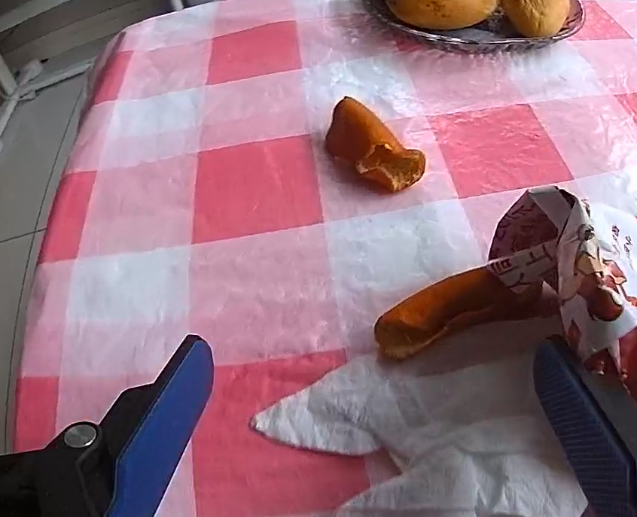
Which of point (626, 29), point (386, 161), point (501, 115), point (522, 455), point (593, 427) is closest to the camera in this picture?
point (593, 427)

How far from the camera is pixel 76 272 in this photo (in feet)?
0.603

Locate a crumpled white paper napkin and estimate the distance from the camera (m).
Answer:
(431, 489), 0.114 m

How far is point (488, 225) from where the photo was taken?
17.3 centimetres

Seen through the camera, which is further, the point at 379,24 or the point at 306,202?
the point at 379,24

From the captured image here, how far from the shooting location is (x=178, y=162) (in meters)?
0.213

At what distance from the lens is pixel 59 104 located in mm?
1063

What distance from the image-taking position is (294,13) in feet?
0.906

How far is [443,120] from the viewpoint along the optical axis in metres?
0.207

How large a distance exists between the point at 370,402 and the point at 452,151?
117 millimetres

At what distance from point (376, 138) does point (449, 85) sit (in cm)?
7.1

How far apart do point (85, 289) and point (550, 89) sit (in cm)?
24.6

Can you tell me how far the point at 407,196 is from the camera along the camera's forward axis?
18.5 cm

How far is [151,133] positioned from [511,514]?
0.751ft

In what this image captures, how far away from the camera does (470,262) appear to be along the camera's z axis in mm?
165

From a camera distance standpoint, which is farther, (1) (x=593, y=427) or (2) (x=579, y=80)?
(2) (x=579, y=80)

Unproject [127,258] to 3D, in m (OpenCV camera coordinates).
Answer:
(-0.081, 0.001, 0.185)

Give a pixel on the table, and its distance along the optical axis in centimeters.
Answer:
[236,209], 19.3 centimeters

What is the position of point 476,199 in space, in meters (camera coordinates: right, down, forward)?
(0.064, -0.023, 0.180)
